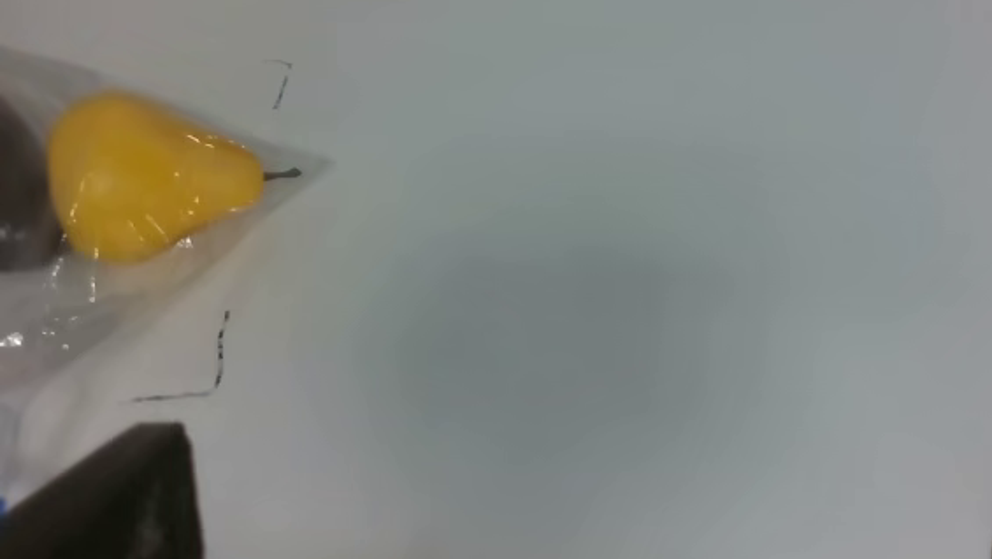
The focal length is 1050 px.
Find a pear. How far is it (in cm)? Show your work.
Position in the image: (143, 176)
Opposite edges: (109, 92), (182, 237)
Apparent size = sqrt((182 - 109)^2 + (237 - 92)^2) = 162 px
True size: about 7.0 cm
Distance from the camera = focal length * true size / apparent size = 1050 * 7.0 / 162 = 45.4 cm
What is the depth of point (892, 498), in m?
0.39
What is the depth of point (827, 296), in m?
0.45
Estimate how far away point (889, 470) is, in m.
0.39
